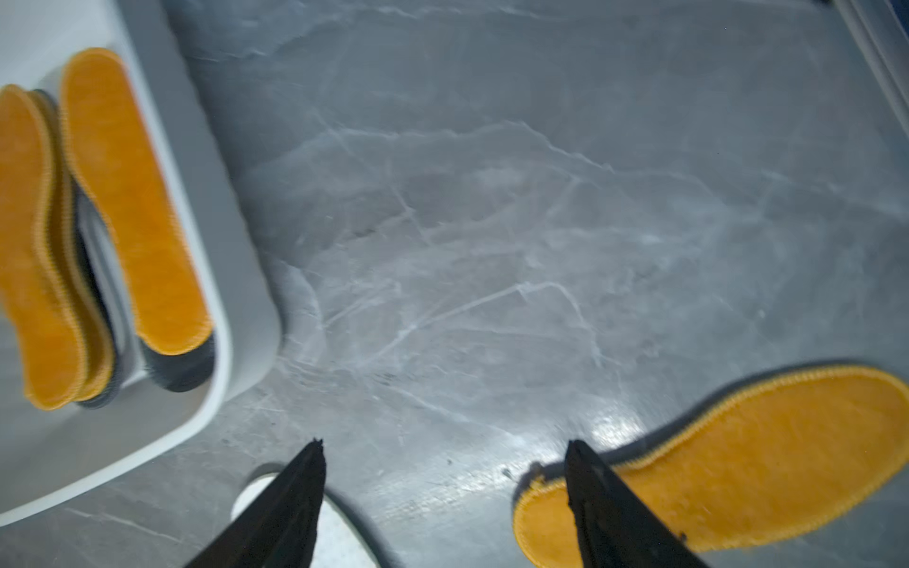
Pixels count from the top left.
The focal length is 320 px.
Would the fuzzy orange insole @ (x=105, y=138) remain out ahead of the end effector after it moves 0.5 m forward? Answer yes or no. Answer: no
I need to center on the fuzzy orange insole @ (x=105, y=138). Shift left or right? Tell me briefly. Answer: Left, as far as I can tell.
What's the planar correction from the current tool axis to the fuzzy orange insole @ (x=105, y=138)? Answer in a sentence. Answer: It's 0.261 m to the left and 0.068 m up in the gripper's frame.
